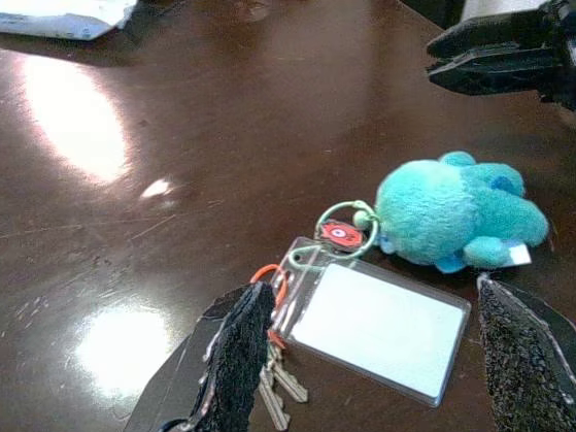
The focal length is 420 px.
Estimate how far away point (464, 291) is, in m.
0.230
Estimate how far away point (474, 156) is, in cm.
29.6
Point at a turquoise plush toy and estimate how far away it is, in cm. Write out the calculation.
Position in the image: (460, 210)
Edge pixels: (379, 221), (533, 203)
Apparent size = √((533 - 379)² + (221 - 203)²) = 155 px
Actual size ≈ 8.7 cm
Distance = focal length · actual size / apparent size = 420 · 8.7 / 155 = 23.6 cm
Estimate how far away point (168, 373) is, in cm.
7.6
